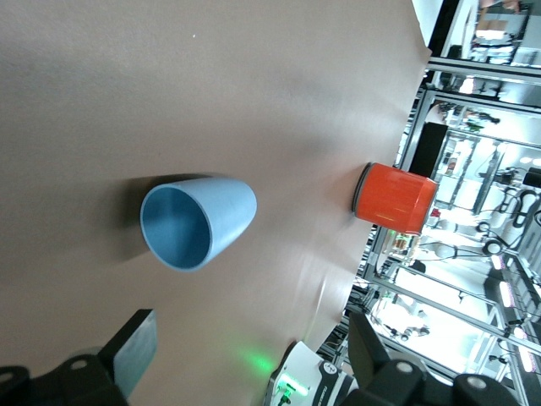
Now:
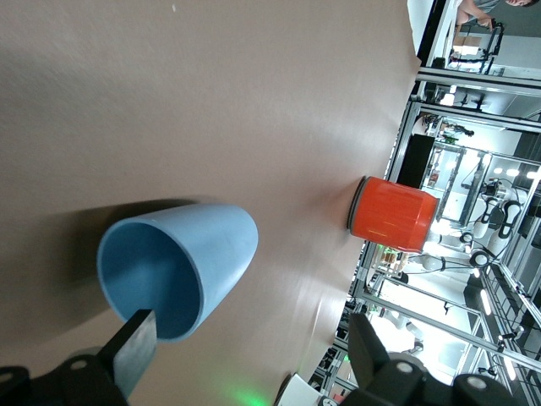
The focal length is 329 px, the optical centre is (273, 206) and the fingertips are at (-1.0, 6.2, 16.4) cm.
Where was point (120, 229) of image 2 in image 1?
[157, 192]
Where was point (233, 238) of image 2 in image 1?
[236, 203]
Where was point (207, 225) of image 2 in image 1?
[217, 192]
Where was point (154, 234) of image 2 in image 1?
[180, 198]
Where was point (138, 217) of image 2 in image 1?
[169, 184]
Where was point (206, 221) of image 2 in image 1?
[217, 189]
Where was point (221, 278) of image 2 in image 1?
[225, 230]
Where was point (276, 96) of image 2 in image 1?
[276, 93]
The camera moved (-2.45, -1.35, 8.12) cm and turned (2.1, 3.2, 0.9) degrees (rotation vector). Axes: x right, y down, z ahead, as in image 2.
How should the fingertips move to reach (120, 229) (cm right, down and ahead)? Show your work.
Same point in image 1: (157, 192)
Lens distortion: small
Without the rotation = (157, 192) rotated by (-2.1, -3.2, -0.9) degrees = (136, 206)
Parallax in y = 206 − 229 = -23 px
Pixels from centre = 206 − 206 = 0 px
Depth = (focal length × move down − pixels from centre × move ahead) / parallax = (329 × (-1.35) − 0 × 8.12) / (-23) = (-444.15 − 0) / (-23) = -444.15 / (-23) = 19.3 cm
Right of the camera = (x − centre x) × depth / focal length = (120 − 273) × 19.3 / 329 = -9.0 cm
Down from the camera = (y − centre y) × depth / focal length = (229 − 206) × 19.3 / 329 = 1.3 cm
Offset = (right, down, depth) − fingertips = (-9.0, 1.3, 19.3) − (-1.0, 6.2, 16.4) = (-8.0, -4.9, 2.9) cm
If I closed now, would that point be between the fingertips? no
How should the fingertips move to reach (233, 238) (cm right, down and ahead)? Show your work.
Same point in image 1: (236, 203)
Lens distortion: small
Without the rotation = (236, 203) rotated by (-2.1, -3.2, -0.9) degrees = (217, 216)
Parallax in y = 216 − 238 = -22 px
Pixels from centre = 216 − 206 = 10 px
Depth = (focal length × move down − pixels from centre × move ahead) / parallax = (329 × (-1.35) − 10 × 8.12) / (-22) = (-444.15 − 81.2) / (-22) = -525.35 / (-22) = 23.9 cm
Right of the camera = (x − centre x) × depth / focal length = (233 − 273) × 23.9 / 329 = -2.9 cm
Down from the camera = (y − centre y) × depth / focal length = (238 − 206) × 23.9 / 329 = 2.3 cm
Offset = (right, down, depth) − fingertips = (-2.9, 2.3, 23.9) − (-1.0, 6.2, 16.4) = (-1.9, -3.9, 7.5) cm
If I closed now, would that point be between the fingertips? no
